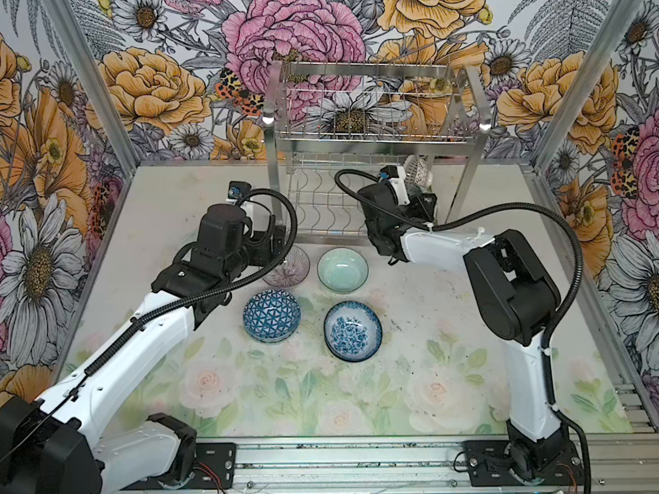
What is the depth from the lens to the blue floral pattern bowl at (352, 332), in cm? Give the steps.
Real span: about 11.7 cm
Edge pixels: (331, 352), (372, 311)
Apparent span = sqrt((372 - 331)^2 + (352 - 311)^2) = 58 px
Focal length: about 430 px
Depth = focal length * real span / apparent span = 430 * 11.7 / 58 = 86.7 cm
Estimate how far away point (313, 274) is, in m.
0.939
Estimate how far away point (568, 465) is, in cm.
73.8
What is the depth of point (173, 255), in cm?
103.4
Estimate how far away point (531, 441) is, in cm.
64.9
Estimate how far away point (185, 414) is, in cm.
80.5
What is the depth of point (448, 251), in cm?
65.6
